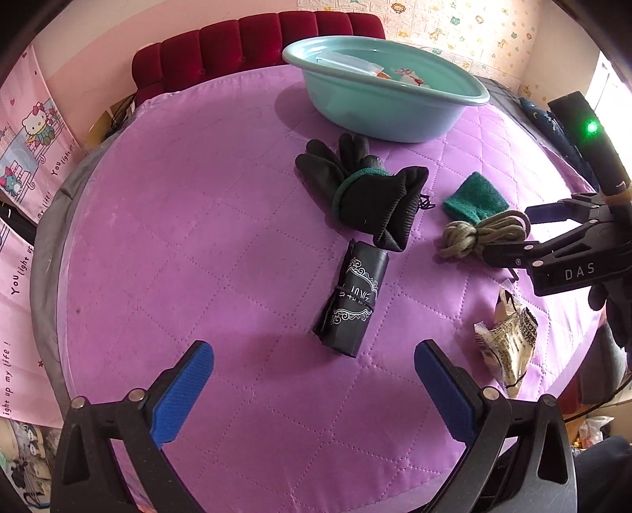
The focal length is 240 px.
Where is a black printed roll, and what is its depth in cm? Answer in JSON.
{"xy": [345, 316], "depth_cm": 14.5}
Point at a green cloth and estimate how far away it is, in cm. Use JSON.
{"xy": [477, 200], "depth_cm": 20.4}
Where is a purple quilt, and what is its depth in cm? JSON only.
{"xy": [198, 236], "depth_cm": 19.4}
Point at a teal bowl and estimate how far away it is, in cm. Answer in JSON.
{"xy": [376, 107], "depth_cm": 19.6}
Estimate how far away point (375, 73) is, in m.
0.242
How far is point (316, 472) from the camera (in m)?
0.122
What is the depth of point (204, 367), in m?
0.099
